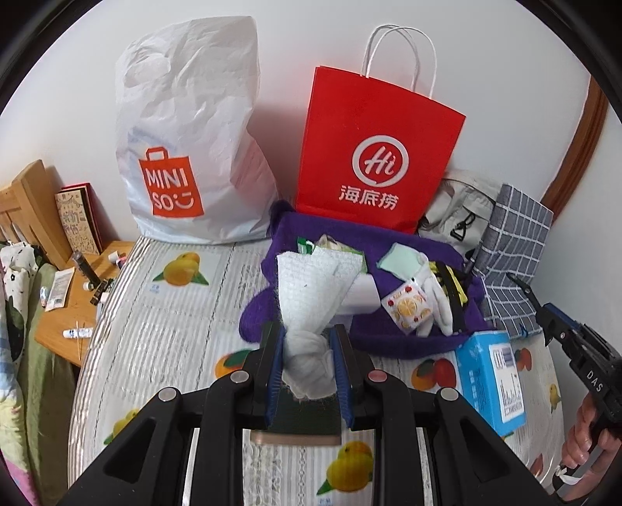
1. Find the real distance, not the image one, between the spot at x=353, y=458 and the knotted white cloth at pixel x=311, y=296. In cm, please.
21.2 centimetres
2. Find the real distance, not the image one, between the spot at x=181, y=83 and the spot at x=243, y=238. In cm, please.
24.3 centimetres
3. Find the real distance, not the image one, between the spot at x=486, y=188 and the spot at x=408, y=104. In cm, please.
22.3 centimetres
4. Find the real distance, not the image one, between the spot at x=119, y=179 and the spot at x=359, y=458. In cm, please.
70.4 centimetres
5. What's the extra depth of the spot at x=353, y=458 beyond the knotted white cloth at pixel x=311, y=296? In cm, please.
7.1 centimetres
6. How far off is the spot at x=359, y=458 from whoever took this picture? In cm, please.
20.1 centimetres
7. Is the spot at x=119, y=179 further away from the camera than the spot at x=181, y=83? Write 1 for yes and 0 for no.
1
